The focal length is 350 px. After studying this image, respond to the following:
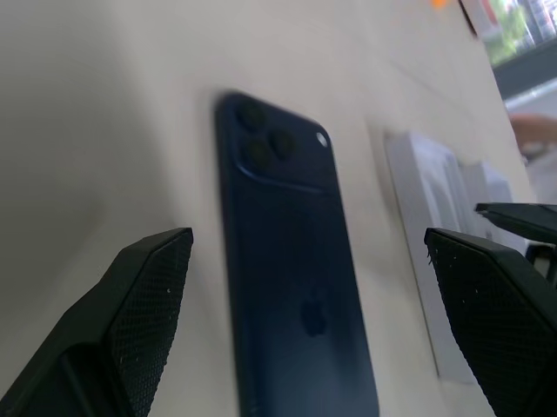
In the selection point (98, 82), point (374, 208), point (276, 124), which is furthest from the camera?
point (374, 208)

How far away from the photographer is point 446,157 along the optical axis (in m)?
0.305

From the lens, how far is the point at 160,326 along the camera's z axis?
0.077 m

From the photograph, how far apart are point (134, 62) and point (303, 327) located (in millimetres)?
127

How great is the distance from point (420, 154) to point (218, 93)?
17.3 cm

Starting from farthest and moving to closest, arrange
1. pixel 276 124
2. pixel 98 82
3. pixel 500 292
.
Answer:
pixel 276 124
pixel 98 82
pixel 500 292

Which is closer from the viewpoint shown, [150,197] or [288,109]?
[150,197]

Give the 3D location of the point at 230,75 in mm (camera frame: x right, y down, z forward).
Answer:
(-23, -65, 166)

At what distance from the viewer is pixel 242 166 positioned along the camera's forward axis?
5.68 inches

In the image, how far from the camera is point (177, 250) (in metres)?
0.090

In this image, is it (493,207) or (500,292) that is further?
(493,207)

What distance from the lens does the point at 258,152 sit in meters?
0.153

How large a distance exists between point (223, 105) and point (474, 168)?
0.965ft

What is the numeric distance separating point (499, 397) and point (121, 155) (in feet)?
0.406

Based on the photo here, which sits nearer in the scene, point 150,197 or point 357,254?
point 150,197

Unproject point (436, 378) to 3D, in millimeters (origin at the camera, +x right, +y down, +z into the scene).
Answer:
(99, 106, 209)

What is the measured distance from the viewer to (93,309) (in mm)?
60

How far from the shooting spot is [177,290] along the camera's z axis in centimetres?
9.1

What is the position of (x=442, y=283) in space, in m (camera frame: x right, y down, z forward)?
(0.045, 0.021, 0.092)

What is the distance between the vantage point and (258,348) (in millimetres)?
126

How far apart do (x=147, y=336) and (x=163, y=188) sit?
0.066 m

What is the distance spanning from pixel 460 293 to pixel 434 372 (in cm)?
16.0

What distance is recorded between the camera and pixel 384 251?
21.4 cm
